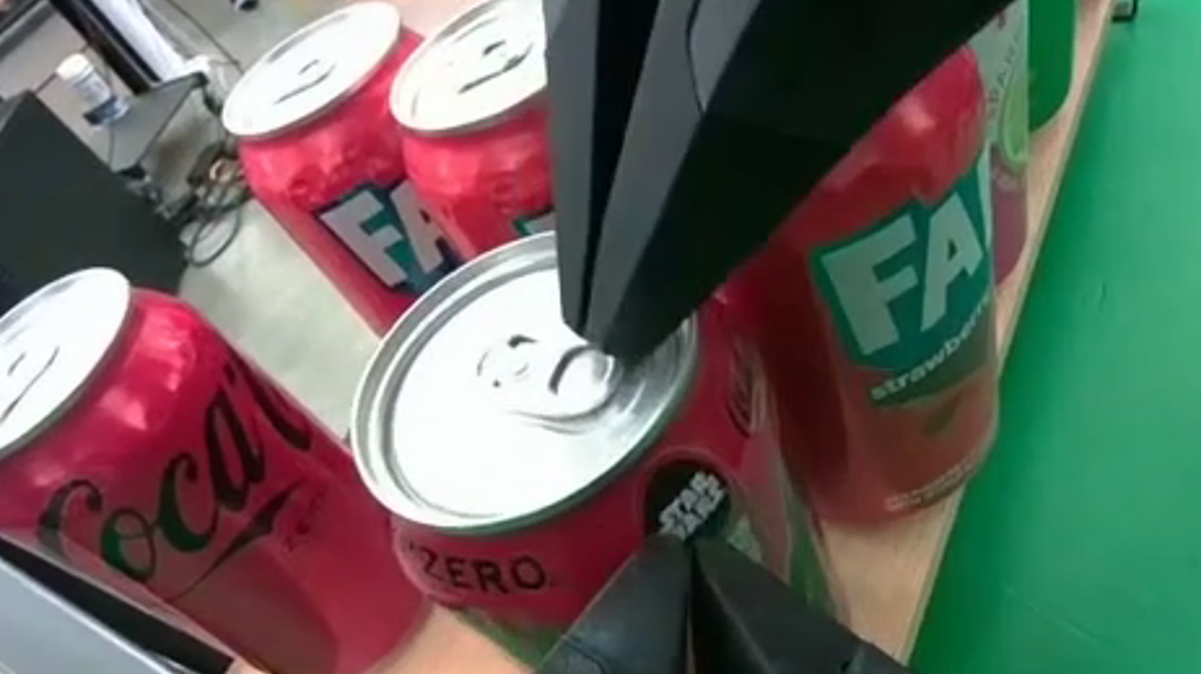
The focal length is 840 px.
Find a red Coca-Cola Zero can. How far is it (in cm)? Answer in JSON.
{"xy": [540, 454], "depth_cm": 10.9}
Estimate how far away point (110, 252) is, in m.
2.150
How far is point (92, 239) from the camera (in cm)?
208.9
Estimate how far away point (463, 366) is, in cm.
12.6
